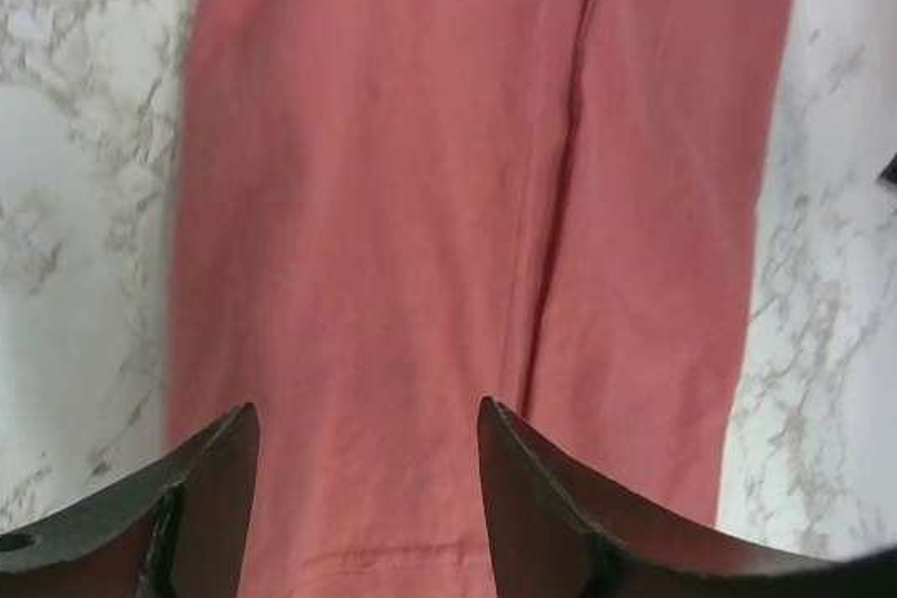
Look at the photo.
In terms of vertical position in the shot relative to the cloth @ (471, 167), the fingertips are further down.
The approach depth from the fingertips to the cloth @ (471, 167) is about 10.6 cm.
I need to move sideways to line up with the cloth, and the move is 3.6 cm right.
